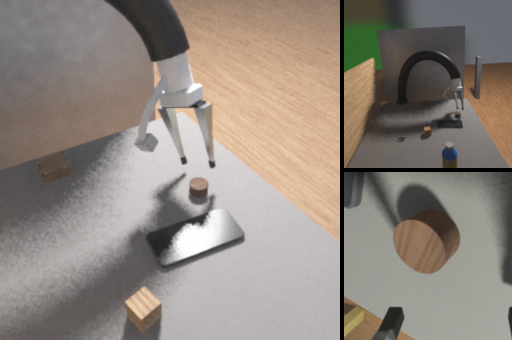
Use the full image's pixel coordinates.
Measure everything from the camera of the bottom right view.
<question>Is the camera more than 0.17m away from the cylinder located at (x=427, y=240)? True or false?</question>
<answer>false</answer>
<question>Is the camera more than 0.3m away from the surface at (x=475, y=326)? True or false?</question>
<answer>false</answer>
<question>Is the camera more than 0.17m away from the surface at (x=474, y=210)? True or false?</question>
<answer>false</answer>
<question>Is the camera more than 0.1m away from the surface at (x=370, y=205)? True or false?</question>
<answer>true</answer>
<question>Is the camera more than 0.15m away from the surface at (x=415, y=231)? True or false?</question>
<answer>false</answer>
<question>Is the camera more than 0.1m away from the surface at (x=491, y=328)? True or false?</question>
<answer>true</answer>
